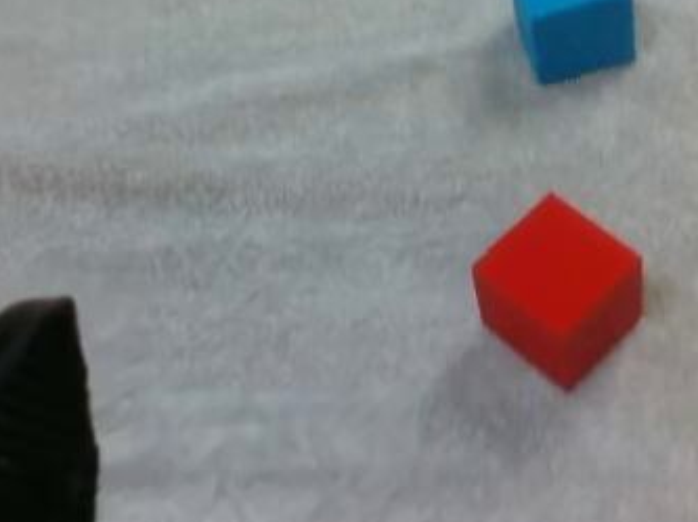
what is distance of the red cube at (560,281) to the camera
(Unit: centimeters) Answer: 40.7
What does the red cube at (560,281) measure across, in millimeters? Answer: 50
